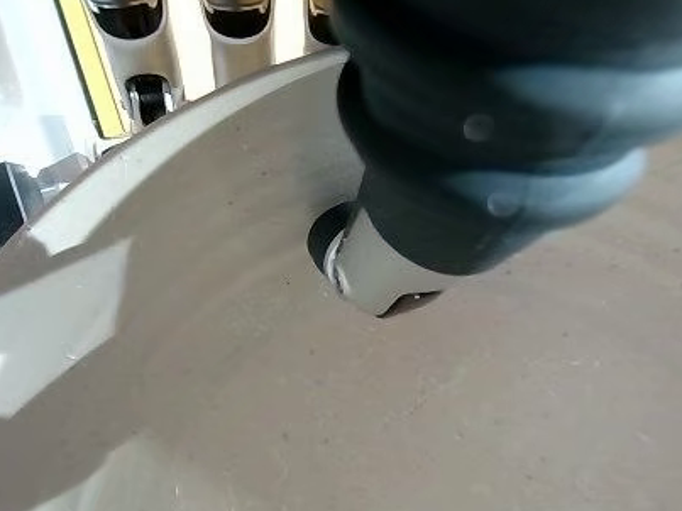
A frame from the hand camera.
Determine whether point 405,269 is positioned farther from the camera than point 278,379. No
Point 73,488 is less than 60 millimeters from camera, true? No
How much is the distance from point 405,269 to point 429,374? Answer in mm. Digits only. 48
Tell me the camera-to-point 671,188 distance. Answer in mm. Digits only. 125
